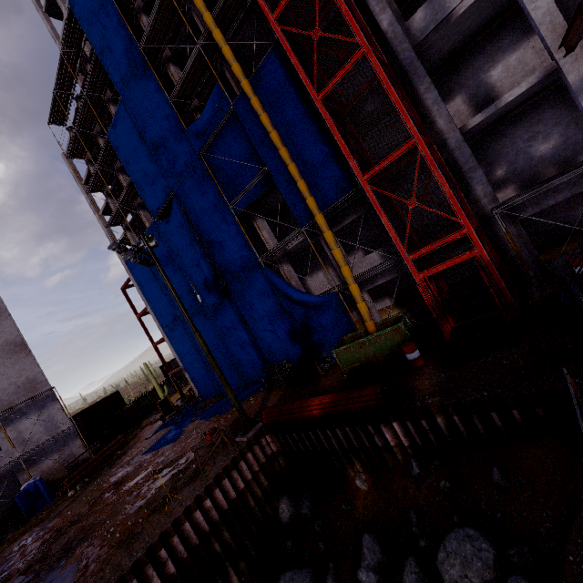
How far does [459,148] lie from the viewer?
12.8m

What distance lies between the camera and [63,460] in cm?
2519

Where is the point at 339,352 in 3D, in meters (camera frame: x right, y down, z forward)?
(2.31, 2.97, 14.09)

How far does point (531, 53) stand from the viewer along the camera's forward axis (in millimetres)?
13523

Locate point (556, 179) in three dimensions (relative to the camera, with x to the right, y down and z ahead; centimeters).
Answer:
(926, -390, 1020)

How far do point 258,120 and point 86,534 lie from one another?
22386 millimetres

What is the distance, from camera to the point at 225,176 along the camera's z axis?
19.0 meters

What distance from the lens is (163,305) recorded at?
27.8m

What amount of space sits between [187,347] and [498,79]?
28889 mm

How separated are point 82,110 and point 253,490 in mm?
32394

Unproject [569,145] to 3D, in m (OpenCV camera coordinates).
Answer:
(13.14, -6.90, 13.77)

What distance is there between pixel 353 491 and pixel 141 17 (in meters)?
31.3

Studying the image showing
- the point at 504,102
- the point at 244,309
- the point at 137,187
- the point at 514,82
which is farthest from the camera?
the point at 137,187

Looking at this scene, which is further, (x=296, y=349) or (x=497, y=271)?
(x=296, y=349)

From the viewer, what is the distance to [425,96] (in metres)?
12.9

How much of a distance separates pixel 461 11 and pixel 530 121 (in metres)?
6.27

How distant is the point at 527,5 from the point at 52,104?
120 ft

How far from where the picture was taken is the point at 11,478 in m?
31.9

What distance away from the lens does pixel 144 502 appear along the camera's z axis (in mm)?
13586

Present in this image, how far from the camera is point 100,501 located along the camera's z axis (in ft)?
56.5

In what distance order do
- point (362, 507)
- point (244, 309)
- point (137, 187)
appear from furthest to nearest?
1. point (137, 187)
2. point (244, 309)
3. point (362, 507)

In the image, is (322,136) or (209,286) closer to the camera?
(322,136)

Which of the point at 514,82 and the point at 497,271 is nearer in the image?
the point at 497,271
